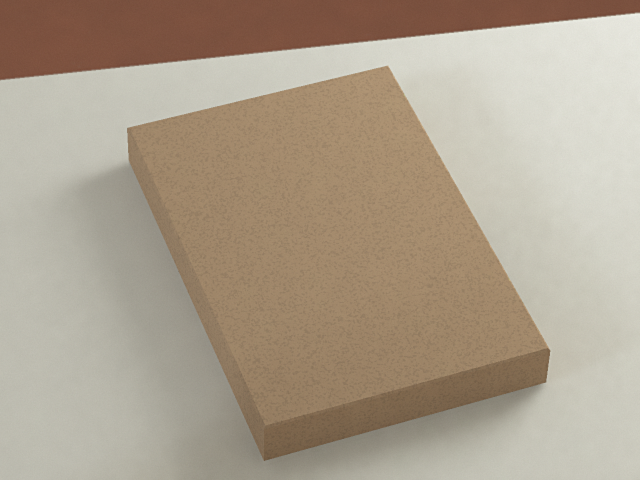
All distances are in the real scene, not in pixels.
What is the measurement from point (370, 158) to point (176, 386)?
0.128 meters

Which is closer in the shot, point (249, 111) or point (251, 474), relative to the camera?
point (251, 474)

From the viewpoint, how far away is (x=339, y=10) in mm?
2960

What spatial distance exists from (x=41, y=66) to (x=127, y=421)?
1.981 metres

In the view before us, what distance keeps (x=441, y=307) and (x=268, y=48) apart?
197.9cm

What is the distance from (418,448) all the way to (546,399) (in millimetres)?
54

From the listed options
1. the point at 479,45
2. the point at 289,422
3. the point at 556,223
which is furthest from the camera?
the point at 479,45

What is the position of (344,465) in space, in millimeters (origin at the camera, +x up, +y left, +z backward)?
(-82, -9, -924)

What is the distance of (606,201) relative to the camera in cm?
102.0

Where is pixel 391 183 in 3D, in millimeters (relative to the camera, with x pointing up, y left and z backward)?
(22, -28, -996)

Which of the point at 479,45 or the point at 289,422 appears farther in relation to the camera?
the point at 479,45

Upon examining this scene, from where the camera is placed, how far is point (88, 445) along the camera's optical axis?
928 millimetres

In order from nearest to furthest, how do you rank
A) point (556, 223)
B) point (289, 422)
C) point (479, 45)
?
point (289, 422) < point (556, 223) < point (479, 45)

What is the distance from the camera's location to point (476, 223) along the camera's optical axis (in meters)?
0.982

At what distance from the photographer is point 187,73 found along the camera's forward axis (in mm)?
1067

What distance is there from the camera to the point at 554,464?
36.46 inches

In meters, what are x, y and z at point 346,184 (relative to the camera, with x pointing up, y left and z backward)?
(0.022, -0.010, -0.995)

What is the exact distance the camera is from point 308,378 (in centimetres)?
92.6

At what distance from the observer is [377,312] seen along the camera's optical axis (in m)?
0.949

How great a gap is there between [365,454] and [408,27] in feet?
6.701

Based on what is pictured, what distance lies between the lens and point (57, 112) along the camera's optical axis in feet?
3.442

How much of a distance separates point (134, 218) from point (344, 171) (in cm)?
8.6

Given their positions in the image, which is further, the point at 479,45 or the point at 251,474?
the point at 479,45
